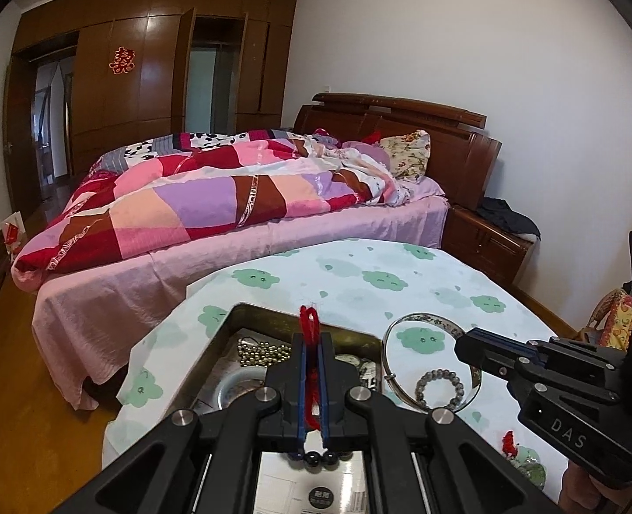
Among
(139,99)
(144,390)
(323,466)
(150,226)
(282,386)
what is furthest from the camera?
(139,99)

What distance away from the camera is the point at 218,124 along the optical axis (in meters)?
3.195

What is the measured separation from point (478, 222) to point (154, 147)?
206.0 centimetres

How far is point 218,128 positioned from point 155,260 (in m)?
3.245

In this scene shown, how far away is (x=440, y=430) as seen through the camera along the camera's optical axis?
0.182 feet

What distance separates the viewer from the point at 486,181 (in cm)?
133.4

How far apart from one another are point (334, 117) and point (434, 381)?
245.3 cm

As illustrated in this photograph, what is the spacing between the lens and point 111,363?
23.23 inches

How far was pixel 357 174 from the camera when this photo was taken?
4.147ft

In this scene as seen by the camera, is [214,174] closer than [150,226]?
No

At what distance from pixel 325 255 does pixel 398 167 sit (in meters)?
1.300

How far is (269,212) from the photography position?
2.876 ft

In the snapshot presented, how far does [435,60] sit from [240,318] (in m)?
2.224

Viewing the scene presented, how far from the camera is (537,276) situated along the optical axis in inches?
51.71

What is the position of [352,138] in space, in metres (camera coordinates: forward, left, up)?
(2.067, -0.307, 0.985)

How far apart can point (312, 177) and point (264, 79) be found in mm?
2661

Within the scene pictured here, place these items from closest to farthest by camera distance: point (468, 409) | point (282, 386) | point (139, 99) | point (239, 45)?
point (282, 386) → point (468, 409) → point (139, 99) → point (239, 45)

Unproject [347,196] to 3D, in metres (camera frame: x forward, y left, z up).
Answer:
(1.120, -0.134, 0.255)

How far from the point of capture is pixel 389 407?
69 mm

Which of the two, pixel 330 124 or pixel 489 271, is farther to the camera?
pixel 330 124

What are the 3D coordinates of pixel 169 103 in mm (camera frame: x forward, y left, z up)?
(2331, 1609, 1746)

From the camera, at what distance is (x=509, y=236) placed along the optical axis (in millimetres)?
1176
